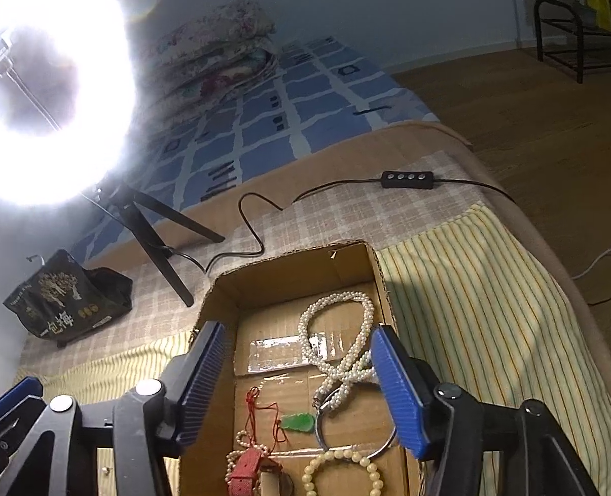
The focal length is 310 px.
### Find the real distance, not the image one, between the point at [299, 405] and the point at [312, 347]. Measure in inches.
about 2.2 inches

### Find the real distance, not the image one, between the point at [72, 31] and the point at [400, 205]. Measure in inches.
about 16.0 inches

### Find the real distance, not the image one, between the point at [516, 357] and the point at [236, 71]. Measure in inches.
about 41.2 inches

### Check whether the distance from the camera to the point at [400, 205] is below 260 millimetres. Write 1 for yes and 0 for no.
0

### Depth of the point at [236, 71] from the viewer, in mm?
about 895 millimetres

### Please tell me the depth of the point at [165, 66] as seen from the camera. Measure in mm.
about 811 millimetres

